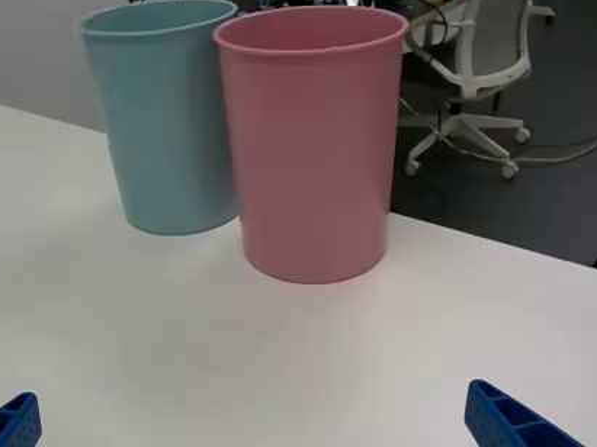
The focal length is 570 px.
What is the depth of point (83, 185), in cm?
76.7
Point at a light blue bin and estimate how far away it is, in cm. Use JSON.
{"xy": [157, 84], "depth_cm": 54.5}
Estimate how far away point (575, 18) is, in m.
4.510
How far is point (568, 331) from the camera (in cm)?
46.5
